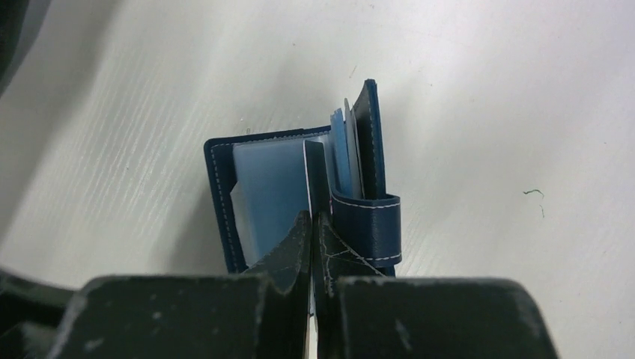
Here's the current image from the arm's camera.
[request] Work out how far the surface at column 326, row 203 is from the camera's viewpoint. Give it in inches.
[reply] 5.7 in
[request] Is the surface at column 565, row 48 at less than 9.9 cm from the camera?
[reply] Nope
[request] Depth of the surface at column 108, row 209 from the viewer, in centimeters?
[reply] 20.5 cm
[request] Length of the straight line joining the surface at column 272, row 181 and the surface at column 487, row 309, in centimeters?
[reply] 13.4 cm
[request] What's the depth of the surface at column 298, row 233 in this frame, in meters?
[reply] 0.111 m
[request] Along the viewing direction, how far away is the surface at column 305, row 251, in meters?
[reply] 0.096 m
